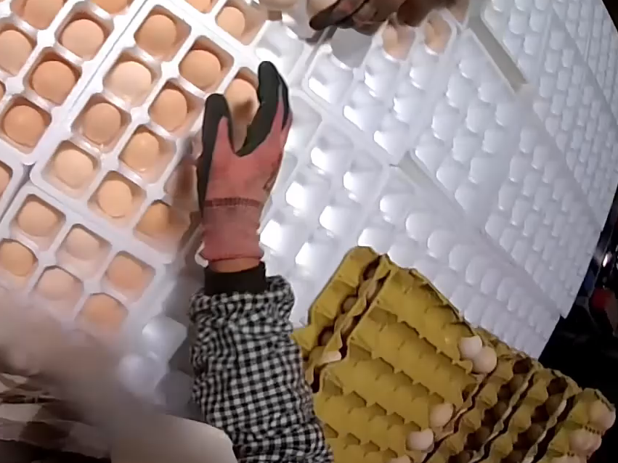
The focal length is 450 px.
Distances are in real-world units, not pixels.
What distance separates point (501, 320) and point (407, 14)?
1.930 ft

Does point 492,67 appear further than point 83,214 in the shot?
Yes

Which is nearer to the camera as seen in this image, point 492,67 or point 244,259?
point 244,259

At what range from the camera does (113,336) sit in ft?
1.494

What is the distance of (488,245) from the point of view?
0.733m

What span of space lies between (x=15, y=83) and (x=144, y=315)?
0.951ft

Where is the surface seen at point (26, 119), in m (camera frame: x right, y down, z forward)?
(-0.288, -0.111, 0.380)

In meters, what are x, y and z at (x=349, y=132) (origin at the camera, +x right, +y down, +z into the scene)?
(0.052, -0.119, 0.544)

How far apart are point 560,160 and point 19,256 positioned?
3.062ft

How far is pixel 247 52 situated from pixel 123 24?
140mm

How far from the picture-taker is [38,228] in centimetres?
42.1

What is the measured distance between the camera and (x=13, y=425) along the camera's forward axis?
20.0cm

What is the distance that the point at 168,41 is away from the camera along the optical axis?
435 mm

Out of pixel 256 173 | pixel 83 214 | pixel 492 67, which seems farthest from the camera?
pixel 492 67

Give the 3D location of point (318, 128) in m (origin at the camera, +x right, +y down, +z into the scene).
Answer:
(0.013, -0.120, 0.523)

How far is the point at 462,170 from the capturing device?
25.99 inches

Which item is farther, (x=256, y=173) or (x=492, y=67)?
(x=492, y=67)

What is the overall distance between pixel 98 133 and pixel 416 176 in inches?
16.49

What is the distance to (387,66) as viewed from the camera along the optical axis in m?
0.550

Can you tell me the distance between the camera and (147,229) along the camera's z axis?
1.550 feet

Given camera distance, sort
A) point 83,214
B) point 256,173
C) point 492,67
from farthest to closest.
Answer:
point 492,67 → point 83,214 → point 256,173

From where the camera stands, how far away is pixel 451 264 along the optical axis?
0.694 m

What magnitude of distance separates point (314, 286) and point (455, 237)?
0.253 m
